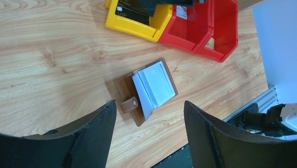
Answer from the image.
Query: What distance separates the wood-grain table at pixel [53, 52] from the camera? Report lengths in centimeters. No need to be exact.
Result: Approximately 27 centimeters.
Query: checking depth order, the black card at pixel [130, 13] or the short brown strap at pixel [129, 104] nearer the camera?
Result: The short brown strap.
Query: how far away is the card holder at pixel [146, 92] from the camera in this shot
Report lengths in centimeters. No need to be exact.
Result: Approximately 35 centimeters.
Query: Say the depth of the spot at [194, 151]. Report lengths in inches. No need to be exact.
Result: Approximately 4 inches.
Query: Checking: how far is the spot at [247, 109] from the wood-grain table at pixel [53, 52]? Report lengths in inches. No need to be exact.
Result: Approximately 25 inches.
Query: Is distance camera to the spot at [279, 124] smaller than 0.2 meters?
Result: No.
